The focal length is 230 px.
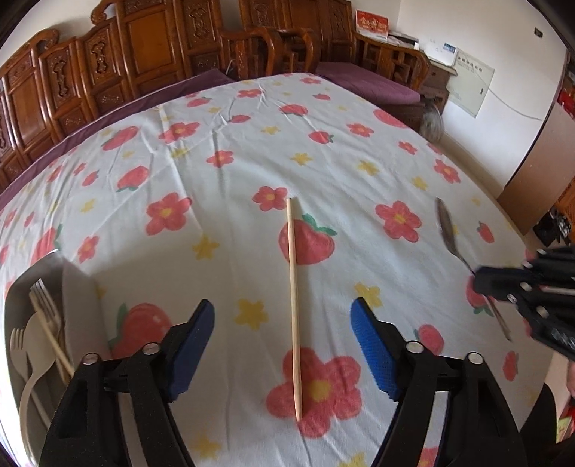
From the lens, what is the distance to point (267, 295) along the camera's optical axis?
0.173 m

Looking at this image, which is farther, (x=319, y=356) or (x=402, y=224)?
(x=402, y=224)

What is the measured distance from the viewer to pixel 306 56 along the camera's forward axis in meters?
0.556

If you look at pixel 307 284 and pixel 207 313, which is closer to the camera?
pixel 207 313

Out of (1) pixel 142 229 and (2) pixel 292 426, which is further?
(1) pixel 142 229

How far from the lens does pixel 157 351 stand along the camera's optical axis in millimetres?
69

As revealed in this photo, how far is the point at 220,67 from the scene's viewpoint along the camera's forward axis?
86.6 centimetres

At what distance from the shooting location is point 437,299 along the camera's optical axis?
173 millimetres

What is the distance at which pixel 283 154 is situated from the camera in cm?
27.6

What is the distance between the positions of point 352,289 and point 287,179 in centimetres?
13.7

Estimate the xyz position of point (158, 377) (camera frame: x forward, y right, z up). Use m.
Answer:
(0.059, -0.045, -0.050)

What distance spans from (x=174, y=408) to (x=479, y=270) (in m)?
0.252

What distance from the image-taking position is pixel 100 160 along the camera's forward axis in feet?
0.919

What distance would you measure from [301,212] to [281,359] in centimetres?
13.4

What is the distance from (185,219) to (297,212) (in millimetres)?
110

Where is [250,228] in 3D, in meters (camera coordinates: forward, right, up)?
(0.209, -0.033, 0.005)

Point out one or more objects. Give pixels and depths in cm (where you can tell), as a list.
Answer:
- pale open-topped utensil box (78,299)
- white sheet (228,198): 23.0 cm
- single wooden chopstick (294,306): 16.7 cm

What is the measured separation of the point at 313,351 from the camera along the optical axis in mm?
149
